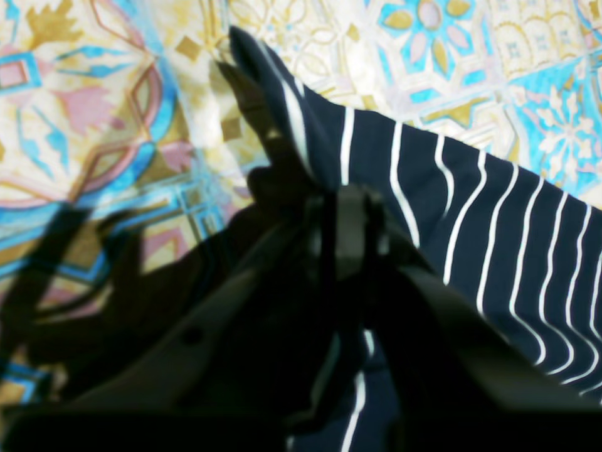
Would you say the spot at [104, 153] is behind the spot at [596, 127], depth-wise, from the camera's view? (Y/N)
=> N.
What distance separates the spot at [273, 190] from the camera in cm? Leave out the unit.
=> 13.9
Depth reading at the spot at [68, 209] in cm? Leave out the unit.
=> 11.8
